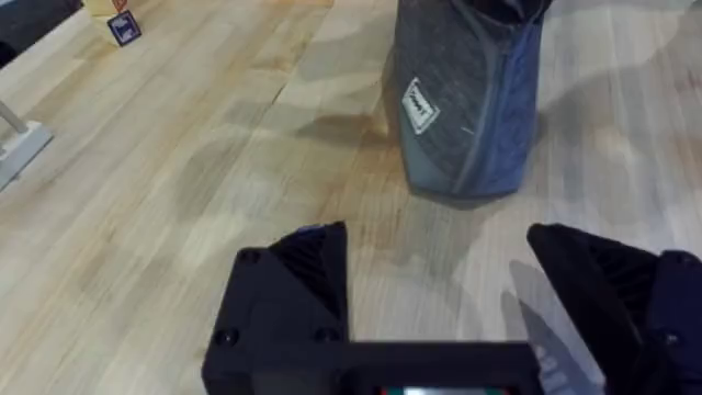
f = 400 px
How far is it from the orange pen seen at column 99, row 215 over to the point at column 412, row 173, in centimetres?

not found

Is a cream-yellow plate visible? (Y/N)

N

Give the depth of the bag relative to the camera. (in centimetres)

22.6

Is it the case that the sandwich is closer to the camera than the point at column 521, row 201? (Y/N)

sandwich not found

